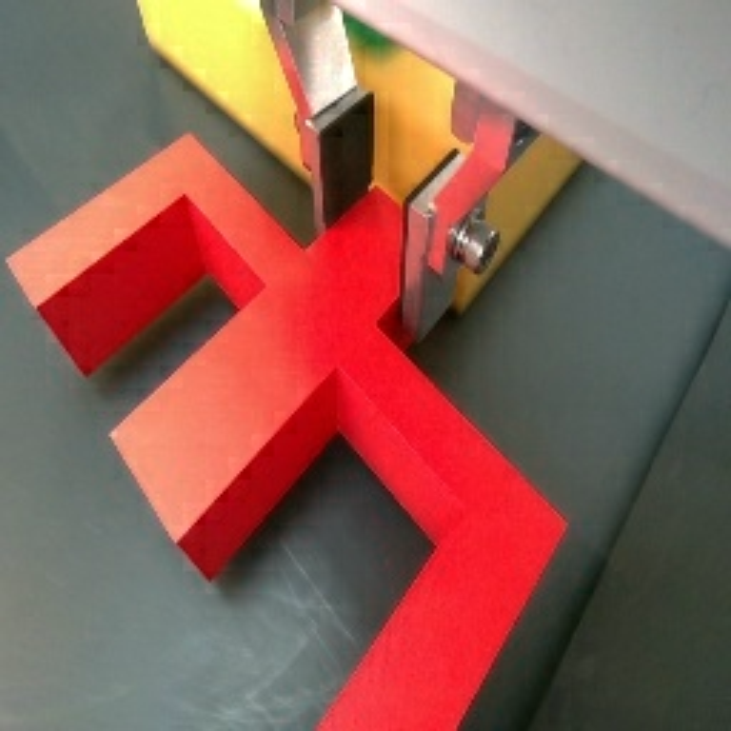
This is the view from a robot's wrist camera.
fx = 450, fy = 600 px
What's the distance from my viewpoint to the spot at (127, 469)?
15.1 cm

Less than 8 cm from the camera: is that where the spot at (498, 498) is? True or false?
false

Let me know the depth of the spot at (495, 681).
12.4 cm

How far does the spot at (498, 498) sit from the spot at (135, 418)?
10.0 cm

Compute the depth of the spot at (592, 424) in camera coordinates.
15.9 cm

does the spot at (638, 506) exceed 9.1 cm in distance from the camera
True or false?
true

